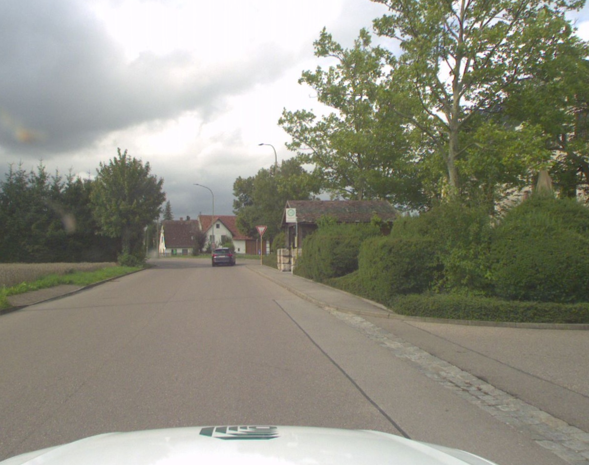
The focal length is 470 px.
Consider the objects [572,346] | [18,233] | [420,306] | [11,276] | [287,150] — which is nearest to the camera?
[572,346]

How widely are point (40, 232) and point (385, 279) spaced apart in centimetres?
3562

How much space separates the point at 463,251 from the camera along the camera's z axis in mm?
9773

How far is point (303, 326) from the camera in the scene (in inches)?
364

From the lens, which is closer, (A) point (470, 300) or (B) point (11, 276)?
(A) point (470, 300)

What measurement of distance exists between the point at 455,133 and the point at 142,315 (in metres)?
13.6

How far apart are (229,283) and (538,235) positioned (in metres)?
13.7

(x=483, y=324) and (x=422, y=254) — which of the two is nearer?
(x=483, y=324)

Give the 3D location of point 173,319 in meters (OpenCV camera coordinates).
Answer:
(-2.68, 1.88, 9.98)

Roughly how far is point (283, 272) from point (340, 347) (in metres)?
19.8

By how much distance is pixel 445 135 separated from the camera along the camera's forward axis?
21491 mm

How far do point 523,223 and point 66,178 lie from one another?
39.3 meters

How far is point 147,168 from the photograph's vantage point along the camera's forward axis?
39637 mm

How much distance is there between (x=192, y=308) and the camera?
12102 mm

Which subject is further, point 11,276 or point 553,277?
point 11,276

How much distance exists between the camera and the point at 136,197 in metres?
36.6

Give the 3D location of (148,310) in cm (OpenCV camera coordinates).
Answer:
(-383, 198, 1181)

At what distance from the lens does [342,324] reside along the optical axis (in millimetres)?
9355

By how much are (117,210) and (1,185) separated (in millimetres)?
11873

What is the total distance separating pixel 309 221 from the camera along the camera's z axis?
23.5 metres

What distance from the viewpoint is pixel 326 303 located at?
12.0 meters

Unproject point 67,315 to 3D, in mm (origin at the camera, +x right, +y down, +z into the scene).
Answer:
(-5538, 1992, 10751)

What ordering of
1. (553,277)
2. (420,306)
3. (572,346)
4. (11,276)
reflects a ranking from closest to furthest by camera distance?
(572,346) < (553,277) < (420,306) < (11,276)
